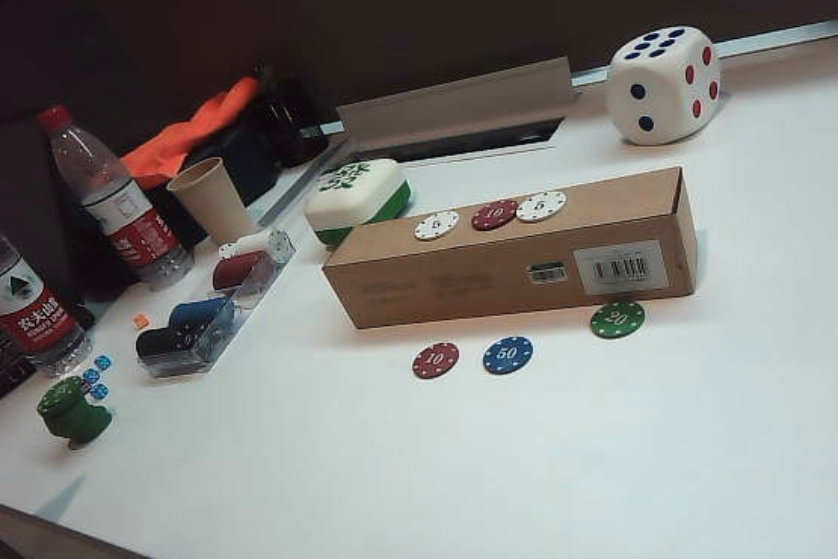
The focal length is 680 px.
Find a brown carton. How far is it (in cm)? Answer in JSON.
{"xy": [509, 251], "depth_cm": 50.2}
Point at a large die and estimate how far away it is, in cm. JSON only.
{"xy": [665, 85], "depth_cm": 61.4}
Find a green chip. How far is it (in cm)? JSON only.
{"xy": [618, 318], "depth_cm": 48.5}
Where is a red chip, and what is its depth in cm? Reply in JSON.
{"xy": [434, 361], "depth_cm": 52.9}
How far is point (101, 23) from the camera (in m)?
1.089
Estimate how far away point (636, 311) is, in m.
0.482
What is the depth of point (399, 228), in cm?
57.6
